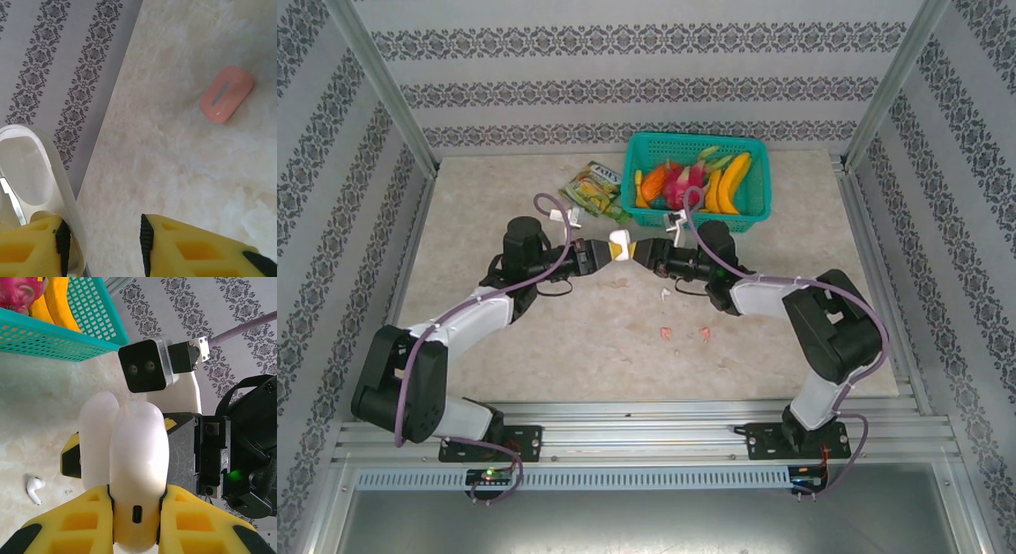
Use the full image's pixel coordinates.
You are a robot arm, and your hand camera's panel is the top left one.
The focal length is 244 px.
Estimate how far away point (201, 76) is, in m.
0.322
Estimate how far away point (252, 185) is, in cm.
21.4
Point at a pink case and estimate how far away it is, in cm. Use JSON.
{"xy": [226, 93], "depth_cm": 24.5}
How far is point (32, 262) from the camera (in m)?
0.059
